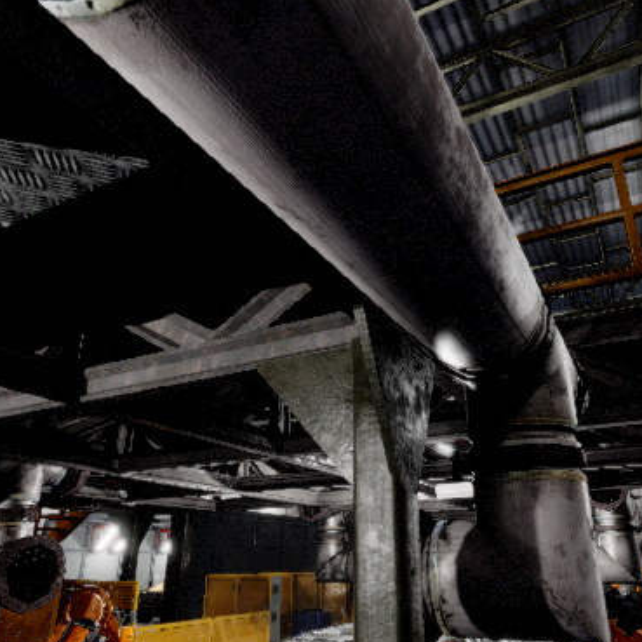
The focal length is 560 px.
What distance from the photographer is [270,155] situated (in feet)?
3.40

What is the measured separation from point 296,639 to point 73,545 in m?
22.6

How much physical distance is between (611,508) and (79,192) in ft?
24.2

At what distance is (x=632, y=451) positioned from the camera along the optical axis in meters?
5.22

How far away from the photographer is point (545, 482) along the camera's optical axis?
222 cm

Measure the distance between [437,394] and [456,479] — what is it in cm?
179

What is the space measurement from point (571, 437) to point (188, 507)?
26.4 feet

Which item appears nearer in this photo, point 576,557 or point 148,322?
point 576,557

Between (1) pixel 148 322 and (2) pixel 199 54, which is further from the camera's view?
(1) pixel 148 322

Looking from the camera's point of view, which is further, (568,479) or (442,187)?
(568,479)

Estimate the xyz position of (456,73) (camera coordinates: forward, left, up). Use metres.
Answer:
(8.20, -2.02, 3.60)

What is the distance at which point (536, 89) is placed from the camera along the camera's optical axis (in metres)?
7.00

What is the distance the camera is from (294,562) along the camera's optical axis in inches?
986

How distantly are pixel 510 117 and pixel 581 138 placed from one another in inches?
55.1

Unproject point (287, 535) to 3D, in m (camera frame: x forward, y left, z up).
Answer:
(25.01, 1.42, -9.75)

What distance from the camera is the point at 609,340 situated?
383cm

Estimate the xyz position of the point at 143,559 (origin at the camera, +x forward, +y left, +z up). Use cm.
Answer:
(2739, 859, -1172)

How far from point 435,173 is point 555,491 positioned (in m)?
1.60

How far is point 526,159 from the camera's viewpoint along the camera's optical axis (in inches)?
382

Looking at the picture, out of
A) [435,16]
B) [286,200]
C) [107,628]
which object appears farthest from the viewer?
[435,16]

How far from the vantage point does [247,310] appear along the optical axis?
2.83 m

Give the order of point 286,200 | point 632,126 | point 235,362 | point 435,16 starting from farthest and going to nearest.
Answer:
1. point 632,126
2. point 435,16
3. point 235,362
4. point 286,200

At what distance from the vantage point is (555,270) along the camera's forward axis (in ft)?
44.0
